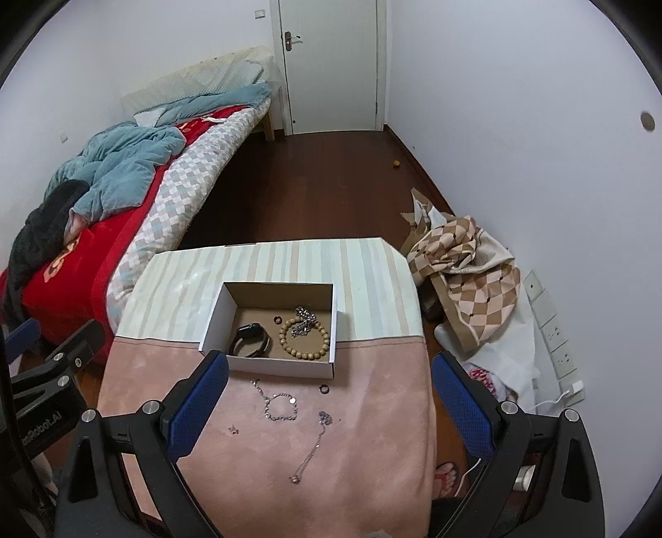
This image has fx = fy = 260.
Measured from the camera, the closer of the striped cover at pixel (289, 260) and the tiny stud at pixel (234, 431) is the tiny stud.
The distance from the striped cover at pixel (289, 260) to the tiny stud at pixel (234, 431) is 323 millimetres.
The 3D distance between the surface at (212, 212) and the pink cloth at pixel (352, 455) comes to 1473 millimetres.
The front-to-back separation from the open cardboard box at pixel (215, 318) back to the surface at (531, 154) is 181 millimetres.
